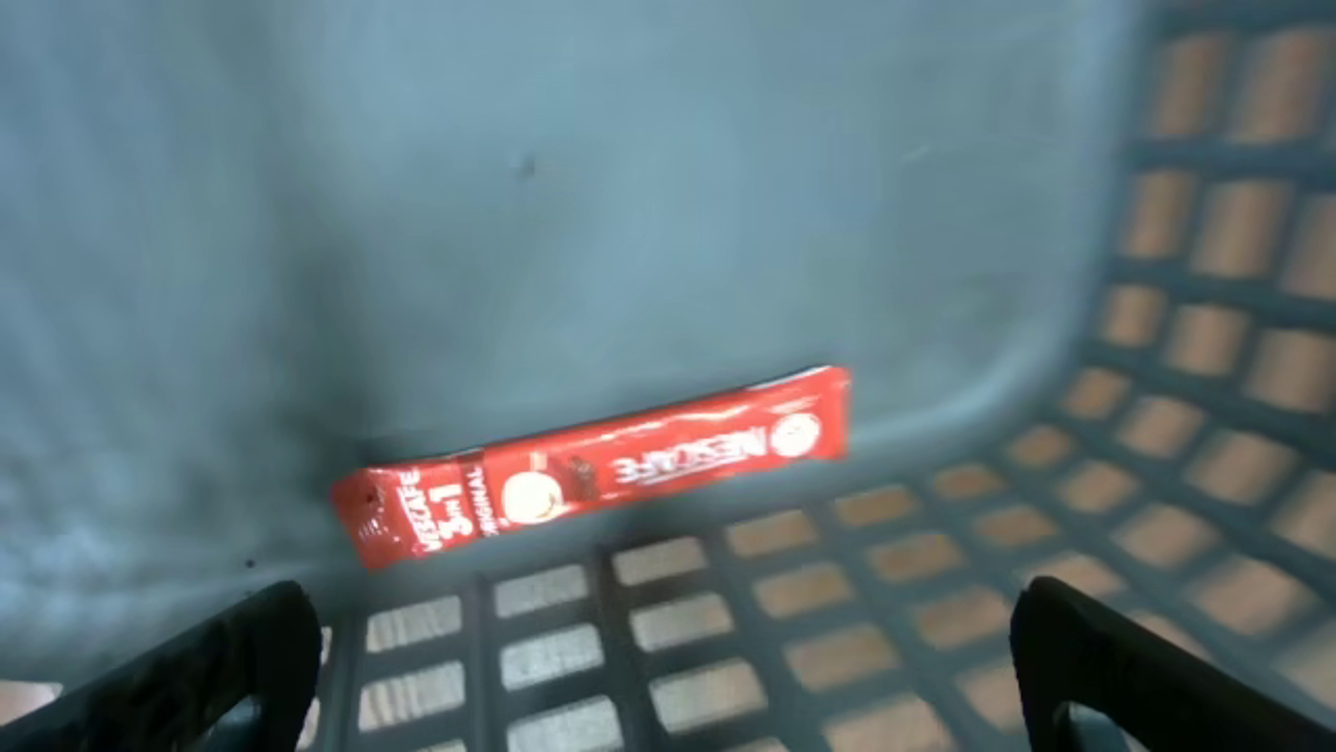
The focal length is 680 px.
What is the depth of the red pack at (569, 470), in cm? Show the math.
True size ~ 15.7 cm
Edge pixels: (346, 524), (845, 405)
Apparent size = sqrt((845 - 346)**2 + (524 - 405)**2) = 513 px
Depth = focal length * true size / apparent size = 680 * 15.7 / 513 = 20.8 cm
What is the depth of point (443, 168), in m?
0.170
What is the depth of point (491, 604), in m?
0.195
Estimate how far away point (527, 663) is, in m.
0.180
